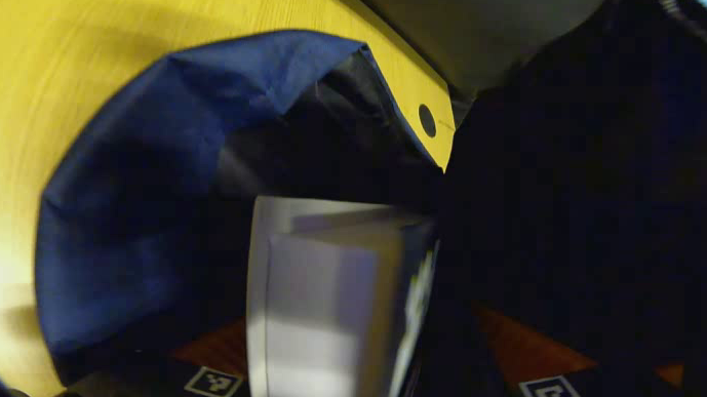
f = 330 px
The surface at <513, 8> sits 0.280 metres from the camera.
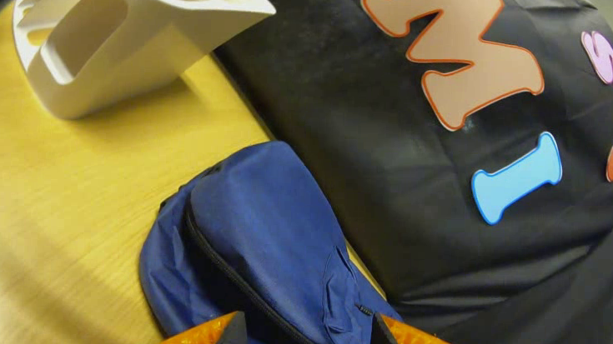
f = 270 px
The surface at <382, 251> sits 0.626 metres from the camera.
